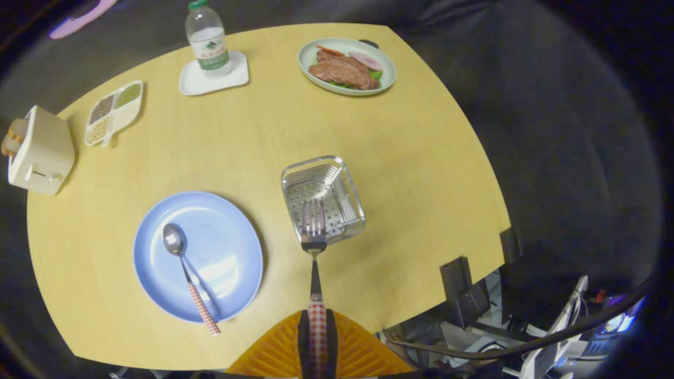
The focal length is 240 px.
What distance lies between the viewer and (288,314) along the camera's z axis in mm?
293

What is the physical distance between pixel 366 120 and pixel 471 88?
1.917ft

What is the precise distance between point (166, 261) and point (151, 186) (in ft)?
0.477

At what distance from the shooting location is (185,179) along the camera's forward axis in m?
0.328

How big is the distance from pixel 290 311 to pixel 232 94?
0.446 meters

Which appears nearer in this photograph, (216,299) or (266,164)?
(216,299)

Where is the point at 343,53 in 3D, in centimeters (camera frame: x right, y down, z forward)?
(2.3, -36.4, 46.5)

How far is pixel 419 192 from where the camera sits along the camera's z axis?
40.0cm

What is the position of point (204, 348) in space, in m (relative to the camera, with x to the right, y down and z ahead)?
(-0.207, 0.279, 0.246)

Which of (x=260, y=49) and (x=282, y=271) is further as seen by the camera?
(x=260, y=49)

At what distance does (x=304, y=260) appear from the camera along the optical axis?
328 mm

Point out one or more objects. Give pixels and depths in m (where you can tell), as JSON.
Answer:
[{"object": "plate", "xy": [228, 240], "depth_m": 0.306}, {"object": "holder", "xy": [323, 197]}]

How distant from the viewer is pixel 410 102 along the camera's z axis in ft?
1.544

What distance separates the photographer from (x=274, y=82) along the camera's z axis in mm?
419

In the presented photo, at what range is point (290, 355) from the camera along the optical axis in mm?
78

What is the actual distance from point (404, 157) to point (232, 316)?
40.3cm

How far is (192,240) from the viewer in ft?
0.969
